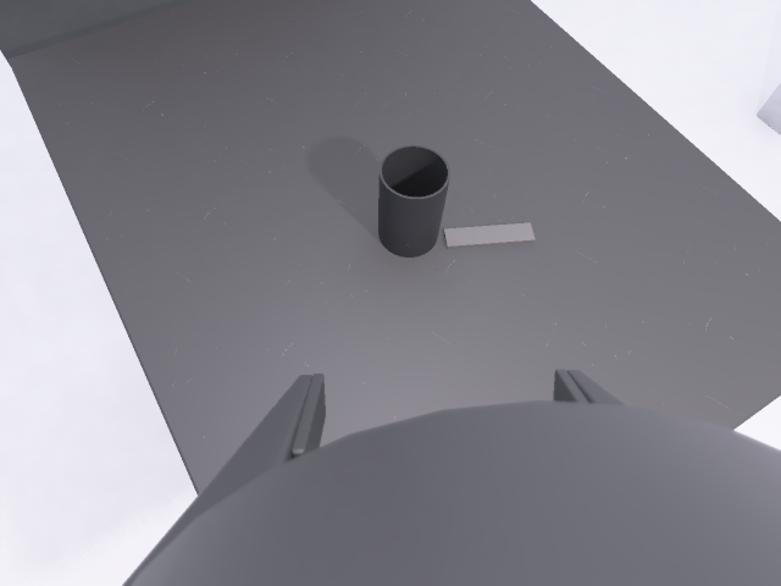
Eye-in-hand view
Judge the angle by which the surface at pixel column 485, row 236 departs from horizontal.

0 degrees

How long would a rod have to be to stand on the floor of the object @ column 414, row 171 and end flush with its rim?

3.2 in

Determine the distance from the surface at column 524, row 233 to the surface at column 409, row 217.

5.0 in

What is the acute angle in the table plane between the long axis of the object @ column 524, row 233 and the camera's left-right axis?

7 degrees

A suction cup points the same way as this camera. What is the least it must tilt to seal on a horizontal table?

30 degrees

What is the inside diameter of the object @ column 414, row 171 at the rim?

2.1 in

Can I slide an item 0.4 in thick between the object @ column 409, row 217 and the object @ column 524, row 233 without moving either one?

no

